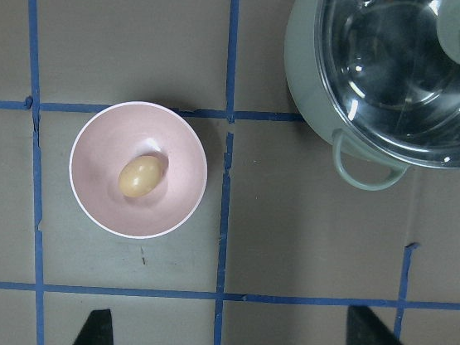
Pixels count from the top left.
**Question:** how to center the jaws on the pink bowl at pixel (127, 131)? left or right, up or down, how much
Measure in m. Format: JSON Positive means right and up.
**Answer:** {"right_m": -0.096, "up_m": 0.084}

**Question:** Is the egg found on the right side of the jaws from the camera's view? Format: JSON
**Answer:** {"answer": false}

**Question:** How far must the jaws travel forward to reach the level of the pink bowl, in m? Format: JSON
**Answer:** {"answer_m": 0.310}

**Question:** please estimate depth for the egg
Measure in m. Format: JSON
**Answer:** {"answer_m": 0.446}

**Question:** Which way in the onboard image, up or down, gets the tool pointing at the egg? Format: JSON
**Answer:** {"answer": "up"}

